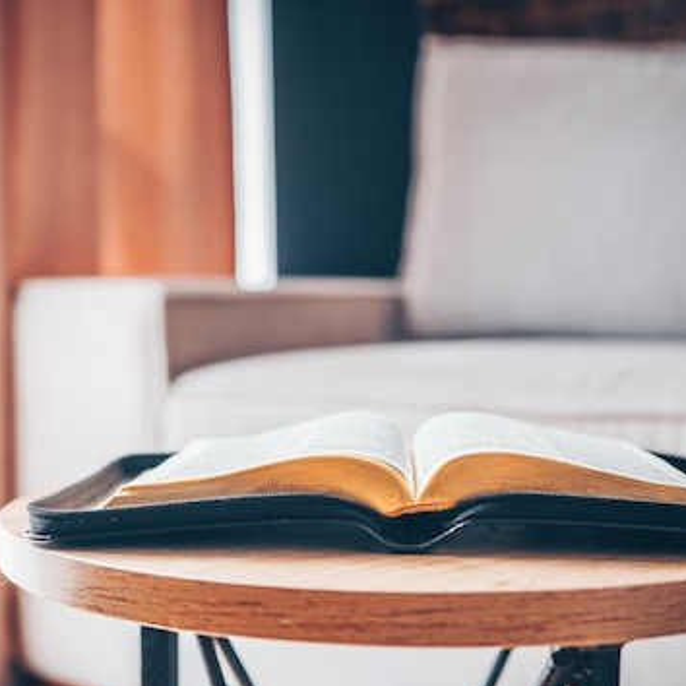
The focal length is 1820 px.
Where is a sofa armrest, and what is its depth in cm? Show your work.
Position in the image: (152, 343)
Endpoints: (16, 398), (392, 281)
Size in pixels = √((392 - 16)² + (398 - 281)²) = 394 px
Physical size ≈ 37.1 cm
Distance from the camera = focal length × physical size / size in pixels = 1820 × 37.1 / 394 = 171.4 cm
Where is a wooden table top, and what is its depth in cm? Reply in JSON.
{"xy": [423, 592], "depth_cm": 81.6}
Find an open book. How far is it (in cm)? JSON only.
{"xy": [417, 487], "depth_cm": 92.2}
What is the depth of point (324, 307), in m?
1.905
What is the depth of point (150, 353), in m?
1.638
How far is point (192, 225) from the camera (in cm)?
222.0
